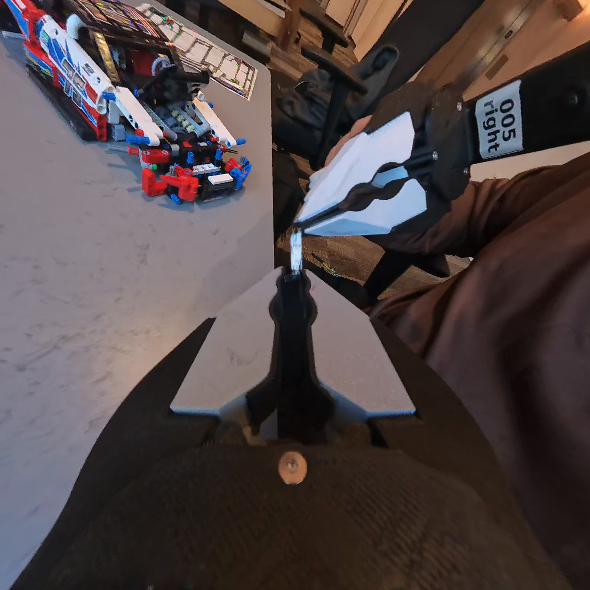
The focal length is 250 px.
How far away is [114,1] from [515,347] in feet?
1.531

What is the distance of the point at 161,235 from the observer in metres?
0.208

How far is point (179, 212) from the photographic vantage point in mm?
230

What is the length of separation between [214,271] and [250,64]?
0.523 m

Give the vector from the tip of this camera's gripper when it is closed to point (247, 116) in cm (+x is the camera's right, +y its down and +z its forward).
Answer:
(-7.3, -26.0, 23.0)

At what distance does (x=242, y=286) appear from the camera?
0.219m

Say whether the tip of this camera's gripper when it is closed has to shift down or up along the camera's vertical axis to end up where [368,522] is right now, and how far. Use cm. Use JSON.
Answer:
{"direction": "down", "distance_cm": 5.4}

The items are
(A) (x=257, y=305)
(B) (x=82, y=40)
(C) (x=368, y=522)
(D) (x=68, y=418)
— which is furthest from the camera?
(B) (x=82, y=40)

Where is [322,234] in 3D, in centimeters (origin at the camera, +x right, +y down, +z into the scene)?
(1.5, -3.5, 14.1)

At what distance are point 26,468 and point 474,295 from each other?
31.5 centimetres

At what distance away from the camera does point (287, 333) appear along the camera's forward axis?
0.721 ft

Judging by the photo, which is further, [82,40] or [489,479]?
[82,40]

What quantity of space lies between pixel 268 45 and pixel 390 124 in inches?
25.28

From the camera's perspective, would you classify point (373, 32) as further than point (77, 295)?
Yes

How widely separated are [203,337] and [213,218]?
19.0 cm

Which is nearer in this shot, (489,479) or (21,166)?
(489,479)

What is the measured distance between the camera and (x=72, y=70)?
208 mm

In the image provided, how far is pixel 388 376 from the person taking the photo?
7.3 centimetres

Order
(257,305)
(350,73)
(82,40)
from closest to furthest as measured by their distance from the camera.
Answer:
(257,305), (82,40), (350,73)

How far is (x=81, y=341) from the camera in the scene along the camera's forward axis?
0.147m

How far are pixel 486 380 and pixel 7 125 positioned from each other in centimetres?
41.9

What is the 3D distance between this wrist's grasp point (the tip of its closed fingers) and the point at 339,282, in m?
0.249

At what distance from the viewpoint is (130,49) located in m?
0.242

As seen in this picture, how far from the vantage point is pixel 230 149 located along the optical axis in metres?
0.288

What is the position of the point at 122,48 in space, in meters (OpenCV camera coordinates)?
(-0.165, -0.235, 0.236)

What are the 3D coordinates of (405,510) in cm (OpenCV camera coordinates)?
(2.0, 3.9, 4.4)

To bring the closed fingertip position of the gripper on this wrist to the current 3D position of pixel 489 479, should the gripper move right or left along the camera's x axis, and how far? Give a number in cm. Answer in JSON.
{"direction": "right", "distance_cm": 4.1}
